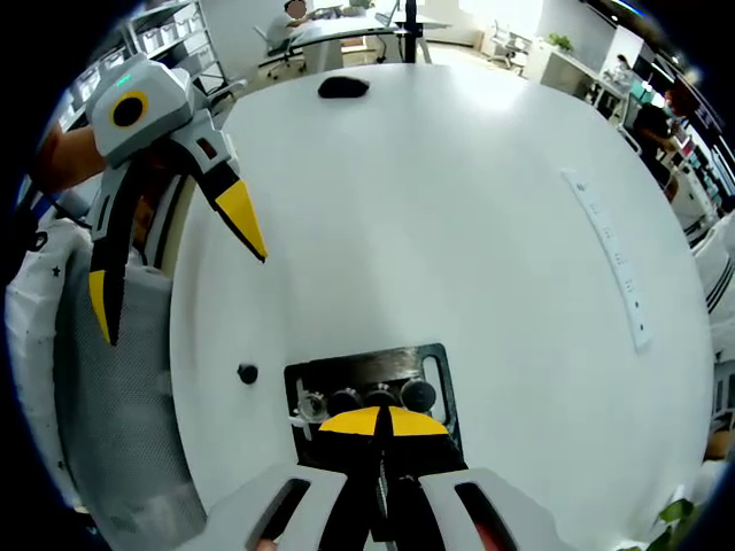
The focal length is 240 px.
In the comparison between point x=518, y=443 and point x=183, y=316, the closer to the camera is point x=518, y=443.
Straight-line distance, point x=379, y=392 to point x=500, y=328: 5.2 inches.
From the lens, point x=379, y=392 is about 5.3 inches away.
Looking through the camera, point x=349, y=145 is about 11.2 inches away.
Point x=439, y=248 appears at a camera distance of 9.0 inches.
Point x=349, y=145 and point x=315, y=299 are 8.5 inches apart.
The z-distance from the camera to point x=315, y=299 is 8.5 inches.
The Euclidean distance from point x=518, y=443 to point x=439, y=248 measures 8.1 inches.
